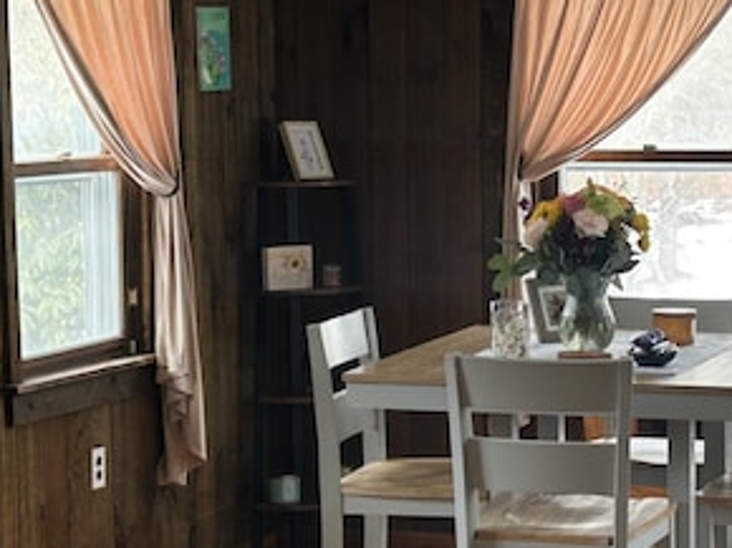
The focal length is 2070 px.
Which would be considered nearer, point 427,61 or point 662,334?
point 662,334

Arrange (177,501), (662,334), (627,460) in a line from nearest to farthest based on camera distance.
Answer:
(627,460) < (662,334) < (177,501)

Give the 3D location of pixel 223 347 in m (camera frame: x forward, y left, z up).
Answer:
(6.74, 0.46, -0.24)

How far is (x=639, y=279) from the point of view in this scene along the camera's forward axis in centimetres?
675

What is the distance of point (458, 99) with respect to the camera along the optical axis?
686 cm

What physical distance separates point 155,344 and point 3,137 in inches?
36.9

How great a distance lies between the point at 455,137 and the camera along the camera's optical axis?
6.88m

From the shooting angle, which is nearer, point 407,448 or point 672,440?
point 672,440

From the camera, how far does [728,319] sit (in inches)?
228

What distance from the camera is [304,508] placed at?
22.1ft

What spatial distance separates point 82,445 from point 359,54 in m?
1.77

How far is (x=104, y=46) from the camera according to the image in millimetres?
5949

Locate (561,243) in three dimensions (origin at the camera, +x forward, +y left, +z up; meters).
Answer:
(4.91, -0.46, 0.07)

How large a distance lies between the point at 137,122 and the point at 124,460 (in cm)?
100

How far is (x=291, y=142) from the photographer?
6776 mm

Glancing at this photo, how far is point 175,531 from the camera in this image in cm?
649

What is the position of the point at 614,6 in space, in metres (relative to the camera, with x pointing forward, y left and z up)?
(6.59, -0.79, 0.86)

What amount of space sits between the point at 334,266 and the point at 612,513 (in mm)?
2502

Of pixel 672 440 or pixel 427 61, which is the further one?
pixel 427 61

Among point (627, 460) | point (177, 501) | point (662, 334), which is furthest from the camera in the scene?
point (177, 501)

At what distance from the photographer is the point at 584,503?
475 centimetres

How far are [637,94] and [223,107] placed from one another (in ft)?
4.36

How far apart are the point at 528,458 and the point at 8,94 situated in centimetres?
197
